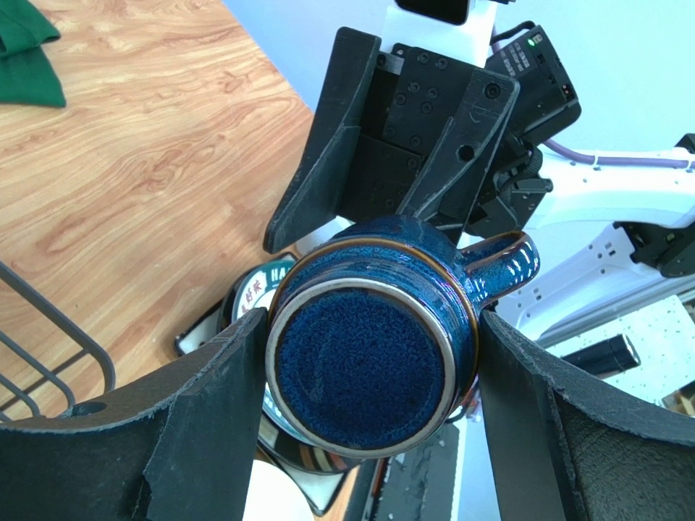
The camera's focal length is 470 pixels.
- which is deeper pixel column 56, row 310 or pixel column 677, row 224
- pixel column 677, row 224
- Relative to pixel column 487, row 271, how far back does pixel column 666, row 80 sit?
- 57.0 centimeters
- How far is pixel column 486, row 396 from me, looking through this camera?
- 12.9 centimeters
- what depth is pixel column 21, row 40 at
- 42.0 centimeters
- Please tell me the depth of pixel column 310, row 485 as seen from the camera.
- 42.6 centimeters
